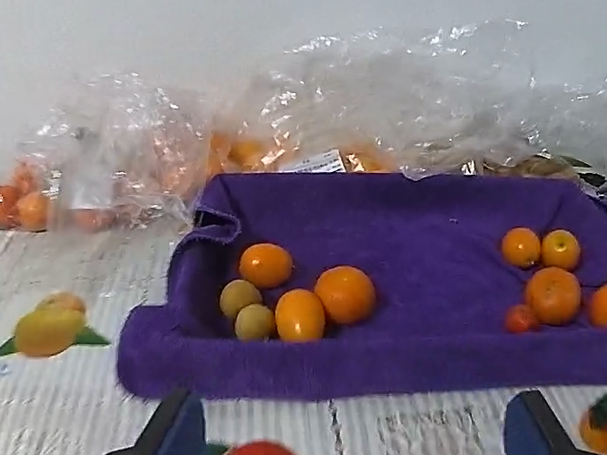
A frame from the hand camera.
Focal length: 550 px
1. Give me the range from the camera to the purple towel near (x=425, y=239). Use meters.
It's about 0.446 meters away.
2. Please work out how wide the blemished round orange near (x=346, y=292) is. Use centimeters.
About 3.5 centimeters, judging by the image.
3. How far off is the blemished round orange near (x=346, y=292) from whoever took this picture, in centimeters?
It's roughly 35.1 centimeters from the lens.
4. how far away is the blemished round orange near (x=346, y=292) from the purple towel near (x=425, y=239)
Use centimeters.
Roughly 11.9 centimeters.
